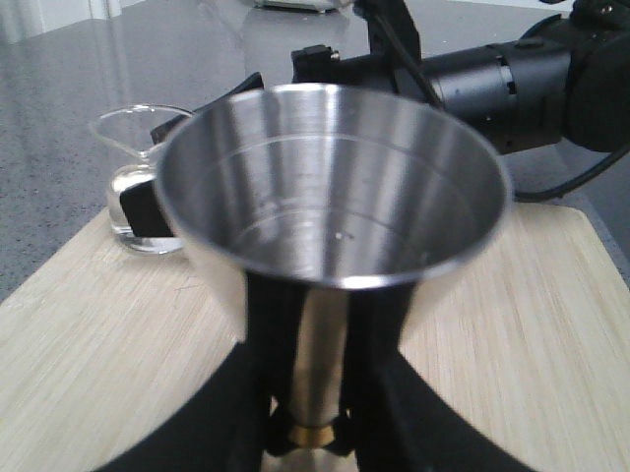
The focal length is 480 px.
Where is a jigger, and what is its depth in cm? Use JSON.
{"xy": [327, 206], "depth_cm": 9.3}
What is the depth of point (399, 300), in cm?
5.3
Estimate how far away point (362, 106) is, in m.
0.081
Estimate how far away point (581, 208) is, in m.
0.344
